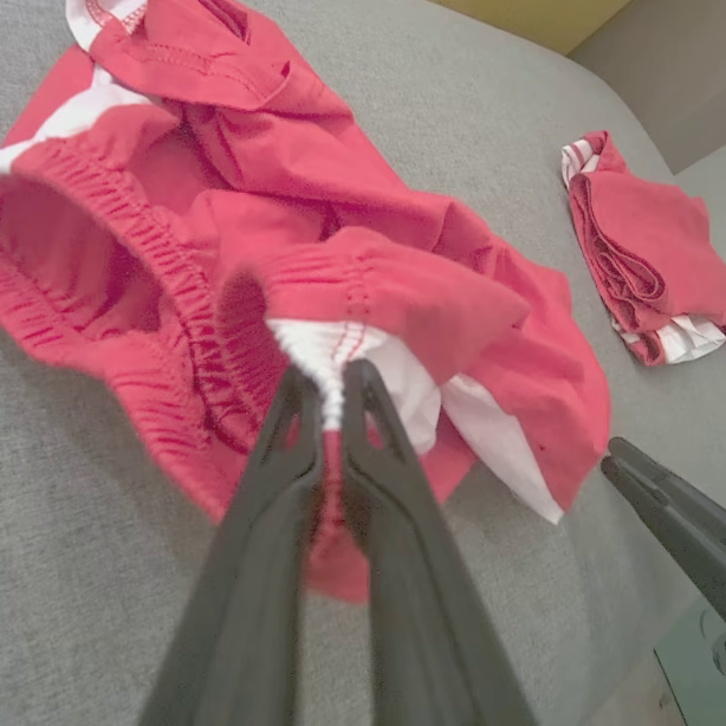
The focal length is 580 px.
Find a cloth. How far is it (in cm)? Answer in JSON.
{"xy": [662, 278], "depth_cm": 36.6}
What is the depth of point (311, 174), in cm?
21.9
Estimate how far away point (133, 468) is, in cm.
18.2
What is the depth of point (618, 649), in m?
0.311
